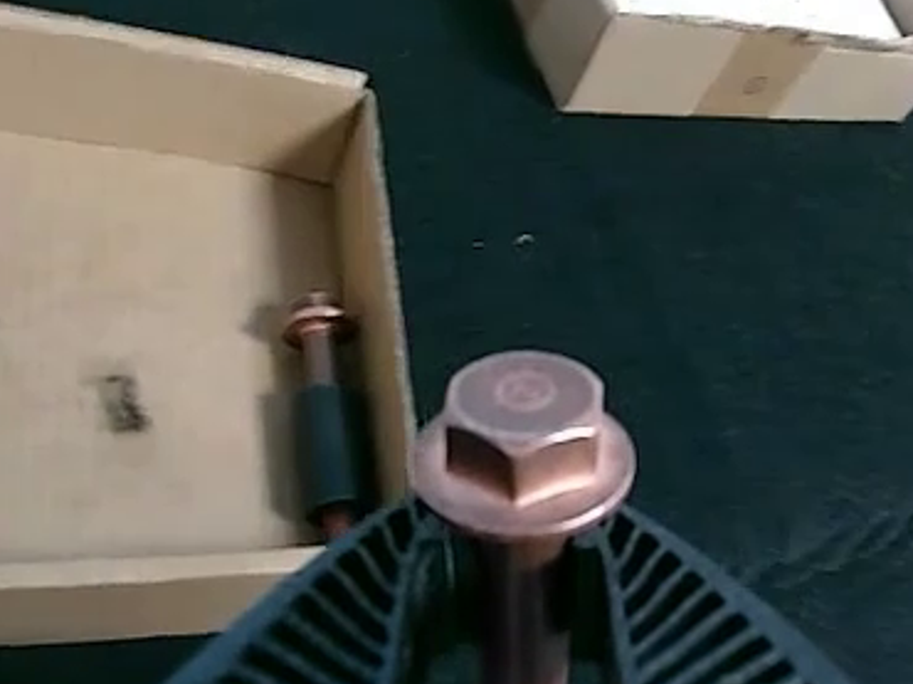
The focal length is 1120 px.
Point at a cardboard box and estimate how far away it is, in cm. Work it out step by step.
Position in the image: (95, 203)
Edge pixels: (132, 30), (132, 635)
Size in pixels = 635 - 30 = 605 px
Actual size ≈ 14.6 cm
Distance from the camera = focal length · actual size / size in pixels = 1120 · 14.6 / 605 = 27.0 cm
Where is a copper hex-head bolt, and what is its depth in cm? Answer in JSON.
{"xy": [524, 460], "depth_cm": 10.6}
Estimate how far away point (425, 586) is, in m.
0.107
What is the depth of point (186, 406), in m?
0.271
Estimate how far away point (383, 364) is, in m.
0.281
